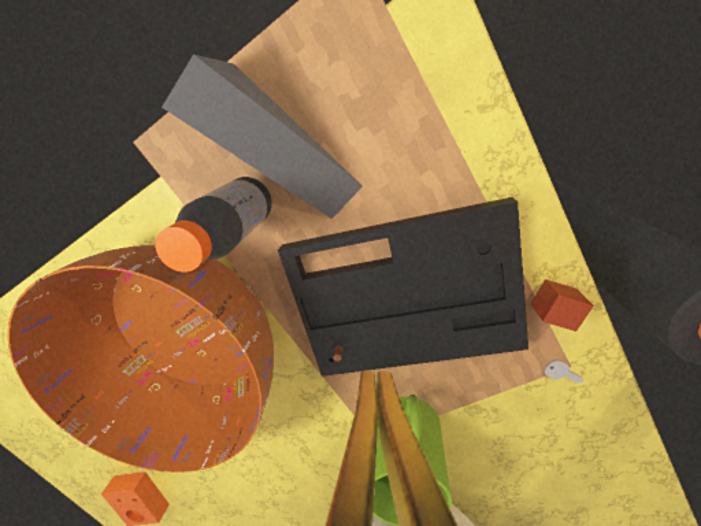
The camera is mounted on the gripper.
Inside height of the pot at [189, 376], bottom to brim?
9.3 cm.
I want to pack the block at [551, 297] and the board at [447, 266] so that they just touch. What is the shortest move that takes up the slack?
0.9 cm.
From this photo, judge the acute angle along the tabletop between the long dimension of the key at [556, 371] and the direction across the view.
25°.
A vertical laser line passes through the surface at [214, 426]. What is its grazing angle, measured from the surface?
12°.
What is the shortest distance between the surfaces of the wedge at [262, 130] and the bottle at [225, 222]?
1.9 cm.
